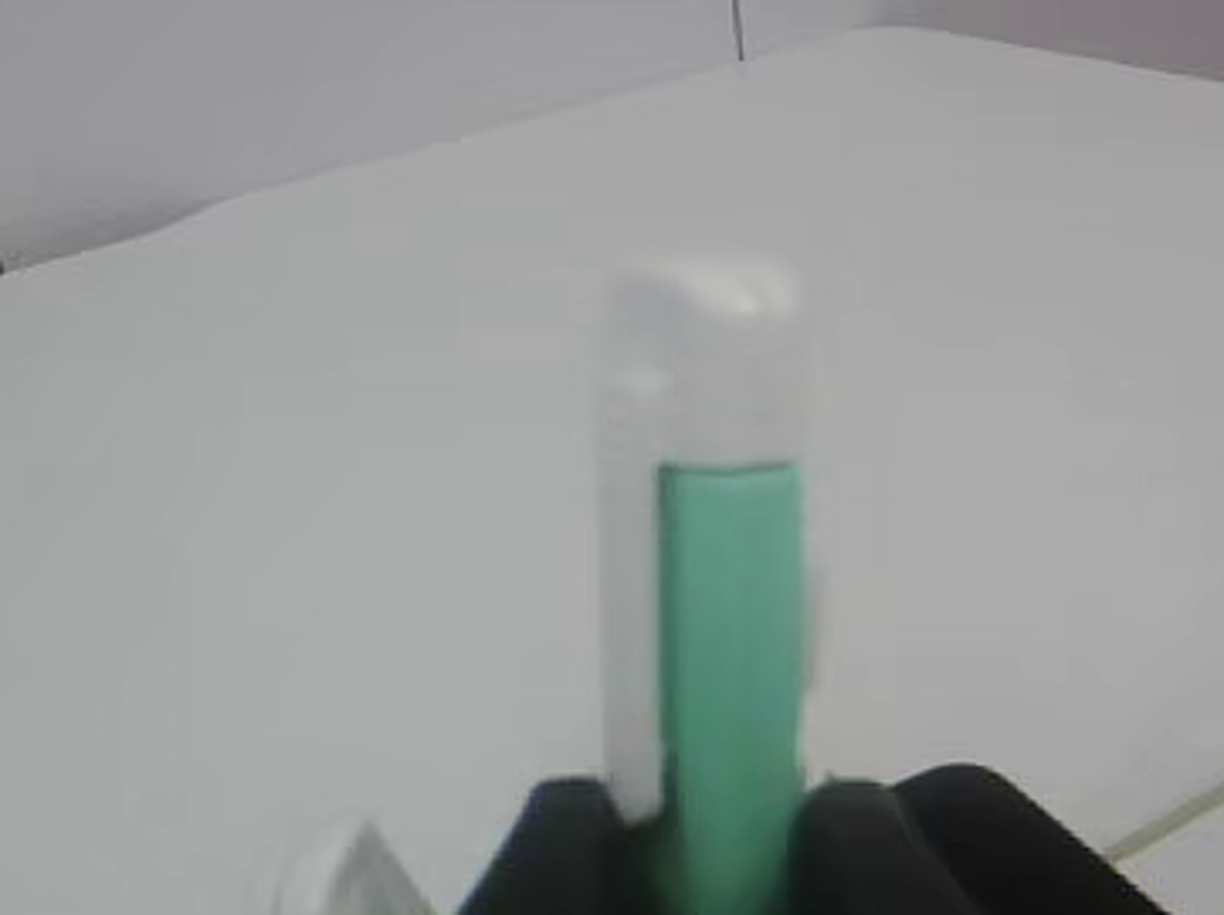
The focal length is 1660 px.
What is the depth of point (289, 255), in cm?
70.9
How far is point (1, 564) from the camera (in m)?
0.484
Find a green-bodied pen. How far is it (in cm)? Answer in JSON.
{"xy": [703, 564], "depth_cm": 10.7}
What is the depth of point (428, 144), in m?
0.830
